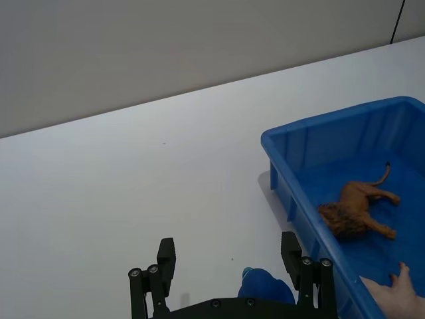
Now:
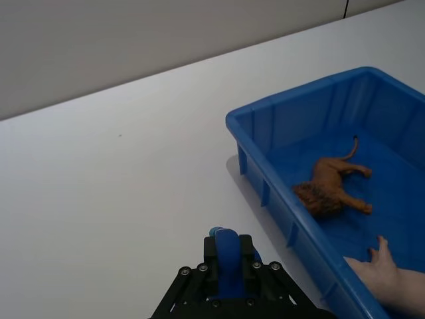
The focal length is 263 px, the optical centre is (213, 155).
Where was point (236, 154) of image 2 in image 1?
[268, 170]
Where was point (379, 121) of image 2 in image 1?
[414, 150]
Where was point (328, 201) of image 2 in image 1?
[352, 223]
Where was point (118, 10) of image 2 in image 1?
[172, 31]
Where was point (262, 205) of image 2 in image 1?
[288, 220]
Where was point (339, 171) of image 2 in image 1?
[367, 196]
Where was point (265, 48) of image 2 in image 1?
[305, 69]
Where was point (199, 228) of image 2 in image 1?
[228, 234]
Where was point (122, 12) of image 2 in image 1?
[175, 32]
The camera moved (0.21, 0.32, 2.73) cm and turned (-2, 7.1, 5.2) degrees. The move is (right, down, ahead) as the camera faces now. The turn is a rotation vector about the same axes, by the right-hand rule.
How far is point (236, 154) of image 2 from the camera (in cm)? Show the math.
In image 1: (268, 170)
Lens distortion: small
Corrected for the turn = (268, 170) rotated by (2, -7.1, -5.2) degrees = (235, 157)
Parallax in y = 157 - 154 = 3 px, too small to triangulate
Estimated depth ≈ 30.8 cm
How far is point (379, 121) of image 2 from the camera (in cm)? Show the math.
In image 1: (414, 150)
Lens distortion: small
Corrected for the turn = (414, 150) rotated by (2, -7.1, -5.2) degrees = (366, 126)
Parallax in x = 366 - 379 = -13 px
Pixels from centre = 366 - 213 = 153 px
Depth = (focal length × move right - pixels from centre × move ahead) / parallax = (263 × 0.21 - 153 × 2.73) / (-13) = (55.23 - 417.69) / (-13) = -362.46 / (-13) = 27.9 cm
